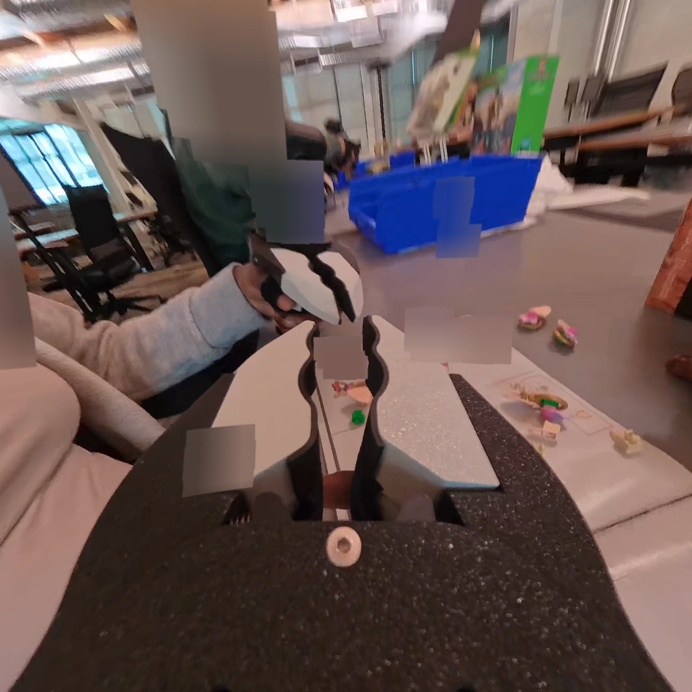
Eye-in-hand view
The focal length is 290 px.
How much distance separates the camera from the green stud at 357,416?
1: 22.0 inches
2: 13.4 inches
3: 36.2 inches
4: 8.2 inches
4
What distance separates point 424,300 from the green stud at 357,416?
1: 17.1 inches
2: 7.9 inches
2
Which sits further from the lens, point 298,139 or point 150,221?
1: point 150,221
2: point 298,139
1
Please tell me the depth of point 169,471 as seen from the camera.
1: 0.6 inches
2: 2.5 inches
3: 1.0 inches
4: 1.6 inches
2
Can you tell me which is farther away, point 529,434 or point 485,305?
1: point 529,434
2: point 485,305
2
